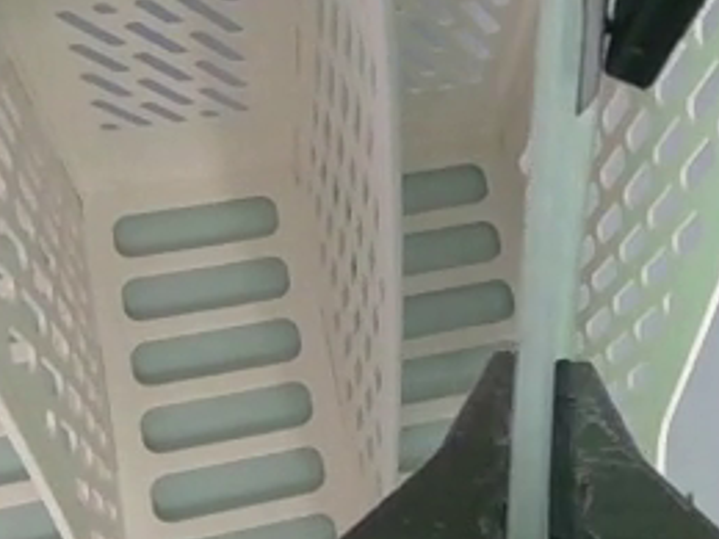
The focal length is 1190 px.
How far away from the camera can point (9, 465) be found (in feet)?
1.381

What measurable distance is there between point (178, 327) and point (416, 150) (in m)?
0.109

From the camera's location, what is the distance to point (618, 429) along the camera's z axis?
11.1cm

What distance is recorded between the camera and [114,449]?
42.2cm

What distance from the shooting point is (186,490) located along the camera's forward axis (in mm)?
421

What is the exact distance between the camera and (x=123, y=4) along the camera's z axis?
324mm

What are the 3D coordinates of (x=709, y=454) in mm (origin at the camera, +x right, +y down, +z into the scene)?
(133, 70, 437)

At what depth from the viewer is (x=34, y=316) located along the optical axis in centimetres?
30.2

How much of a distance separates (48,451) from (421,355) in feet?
0.578

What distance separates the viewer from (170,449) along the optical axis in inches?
16.71

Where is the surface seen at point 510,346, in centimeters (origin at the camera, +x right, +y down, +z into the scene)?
(5.7, 2.9, 44.1)

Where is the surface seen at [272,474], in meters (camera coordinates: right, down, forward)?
(-0.028, 0.070, 0.424)

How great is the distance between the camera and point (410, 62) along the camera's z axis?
1.272ft

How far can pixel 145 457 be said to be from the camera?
0.423 m
